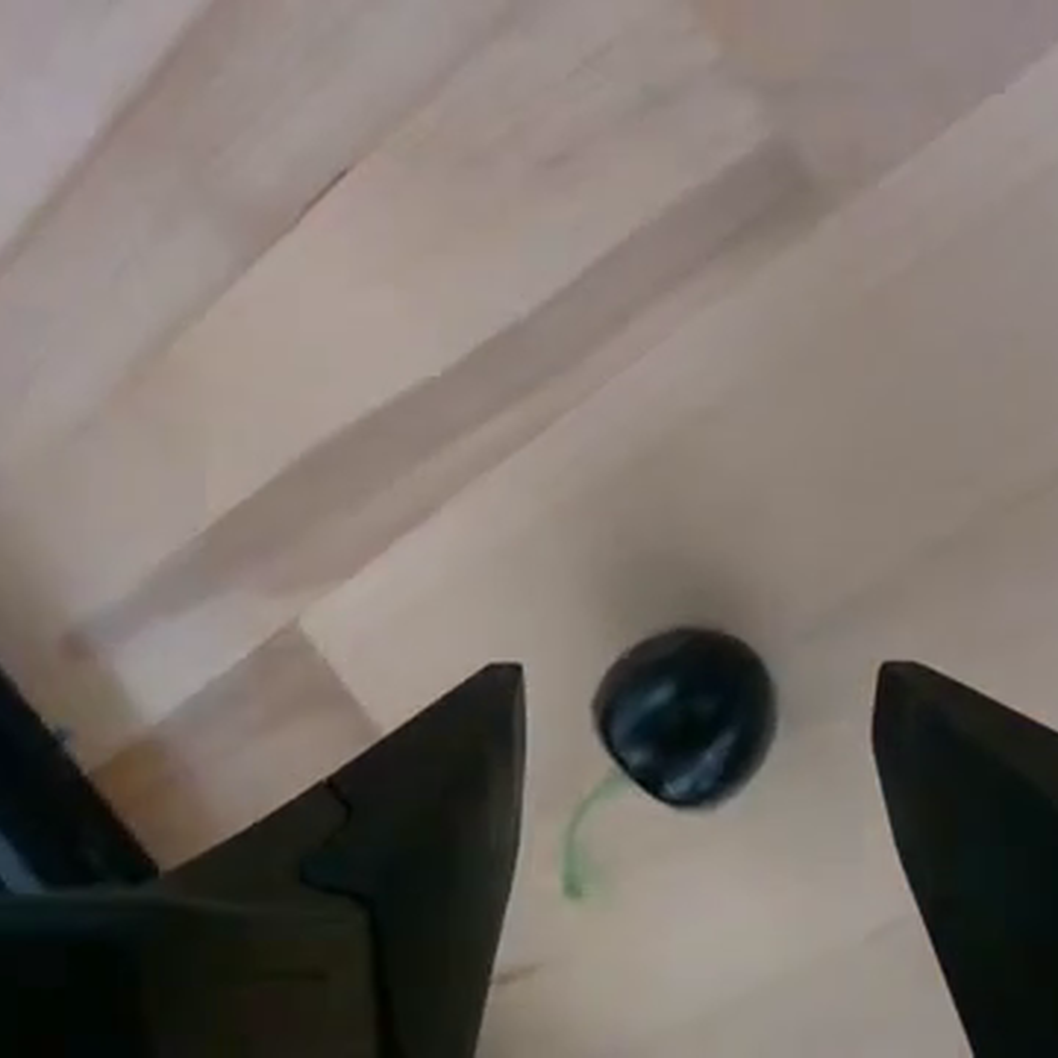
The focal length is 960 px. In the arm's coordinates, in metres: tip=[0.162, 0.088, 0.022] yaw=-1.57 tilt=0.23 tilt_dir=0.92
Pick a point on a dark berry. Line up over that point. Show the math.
Dark berry: at (683, 721)
Spot straight below the gripper: (695, 639)
Offset right in the picture ~ -0.001 m
Offset up in the picture ~ -0.010 m
Picture right, in the arm's axes = (cos(yaw), sin(yaw)) = (cos(-1.57), sin(-1.57)) = (0.001, -1.000)
Picture up, in the arm's axes = (-sin(yaw), cos(yaw)) = (1.000, 0.001)
Move = offset right * picture right + offset up * picture up = -0.001 * (0.001, -1.000) + (-0.010) * (1.000, 0.001) = (-0.010, 0.001) m
Goal = tip + move = (0.162, 0.088) + (-0.010, 0.001) = (0.152, 0.089) m
Distance to move = sqrt((-0.010)**2 + 0.001**2) = 0.010 m
Lined up before the move (within 0.02 m)? 0.010 < 0.02, so yes
